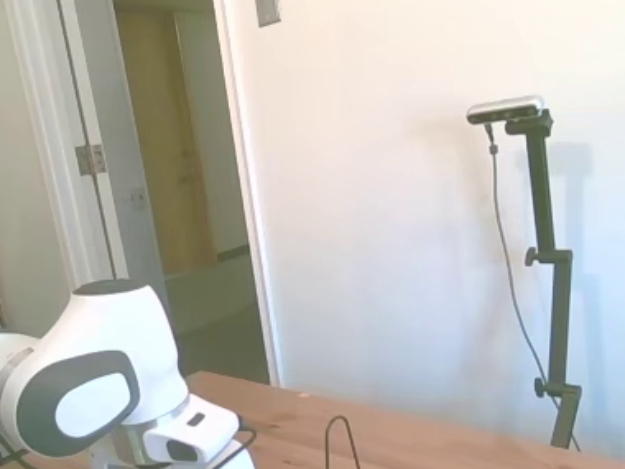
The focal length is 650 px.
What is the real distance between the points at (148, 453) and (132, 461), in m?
0.024
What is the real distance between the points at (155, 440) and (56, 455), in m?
0.098
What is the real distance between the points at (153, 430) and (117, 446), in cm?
4.8
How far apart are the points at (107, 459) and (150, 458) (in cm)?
9.2
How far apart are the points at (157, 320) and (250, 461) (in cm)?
17.2
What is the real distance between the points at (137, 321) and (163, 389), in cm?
7.4
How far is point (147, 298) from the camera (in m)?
0.605
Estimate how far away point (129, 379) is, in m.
0.576
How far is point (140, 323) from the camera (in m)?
0.595
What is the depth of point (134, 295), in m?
0.594
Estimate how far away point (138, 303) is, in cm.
59.6
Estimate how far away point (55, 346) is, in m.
0.556
